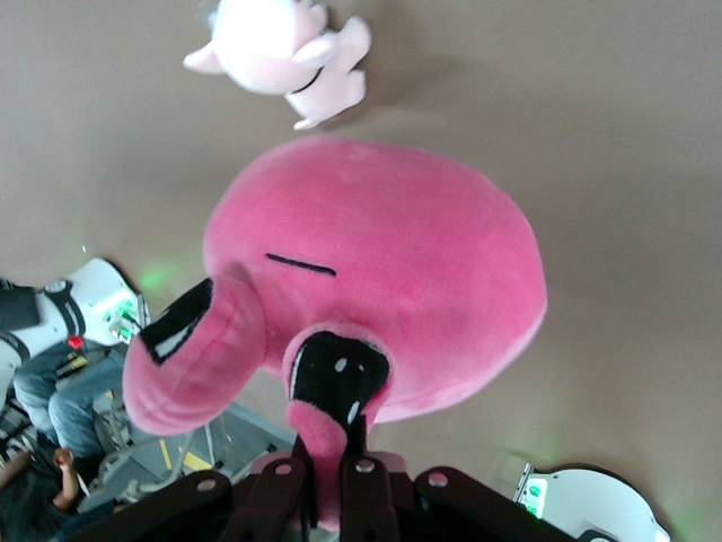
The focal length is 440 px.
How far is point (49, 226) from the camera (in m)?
1.07
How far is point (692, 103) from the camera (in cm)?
39.6
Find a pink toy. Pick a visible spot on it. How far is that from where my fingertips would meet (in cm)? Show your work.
Where the fingertips would meet: at (335, 431), depth ≈ 16.4 cm
Pink toy: at (379, 282), depth ≈ 18.4 cm
Forward = object depth - fingertip depth = 18.4 - 16.4 = 2.0 cm
Right of the fingertips ≈ 1.7 cm
Down from the fingertips ≈ -5.6 cm
Total distance = sqrt(forward^2 + right^2 + down^2) = sqrt(2.0^2 + 1.7^2 + (-5.6)^2) = 6.2 cm
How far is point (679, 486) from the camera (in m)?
0.57
